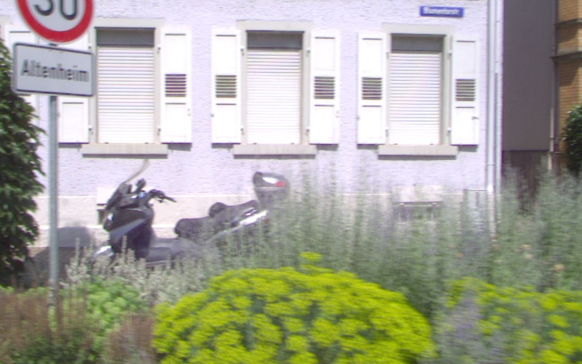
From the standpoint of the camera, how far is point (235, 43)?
9376mm

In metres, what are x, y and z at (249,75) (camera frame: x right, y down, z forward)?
(-0.74, -1.80, 9.62)

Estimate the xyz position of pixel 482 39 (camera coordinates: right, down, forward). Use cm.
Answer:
(338, -243, 1018)

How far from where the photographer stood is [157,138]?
30.3 feet

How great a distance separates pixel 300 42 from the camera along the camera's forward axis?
9.74 meters

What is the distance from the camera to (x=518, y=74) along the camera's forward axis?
17.4m

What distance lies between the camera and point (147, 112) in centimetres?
934

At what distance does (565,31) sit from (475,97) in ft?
21.7

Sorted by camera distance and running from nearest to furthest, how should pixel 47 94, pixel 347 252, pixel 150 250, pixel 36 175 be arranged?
pixel 47 94
pixel 347 252
pixel 36 175
pixel 150 250

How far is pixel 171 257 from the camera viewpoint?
6278 mm

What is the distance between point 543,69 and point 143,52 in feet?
38.7

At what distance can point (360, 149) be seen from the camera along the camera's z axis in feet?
32.4

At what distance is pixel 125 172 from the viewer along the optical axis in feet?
30.2

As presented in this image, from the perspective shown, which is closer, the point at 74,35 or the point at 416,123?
the point at 74,35

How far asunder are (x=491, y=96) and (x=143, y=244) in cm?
690

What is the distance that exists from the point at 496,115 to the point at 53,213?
785 cm

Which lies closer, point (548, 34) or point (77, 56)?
point (77, 56)

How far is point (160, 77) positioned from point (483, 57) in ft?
18.8

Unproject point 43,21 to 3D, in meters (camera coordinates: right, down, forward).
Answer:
(-1.67, -1.04, 3.56)

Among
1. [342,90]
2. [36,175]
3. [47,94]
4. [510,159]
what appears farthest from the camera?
[510,159]

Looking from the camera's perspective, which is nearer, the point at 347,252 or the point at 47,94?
the point at 47,94

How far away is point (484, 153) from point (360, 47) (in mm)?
2893

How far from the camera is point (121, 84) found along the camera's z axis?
924 centimetres
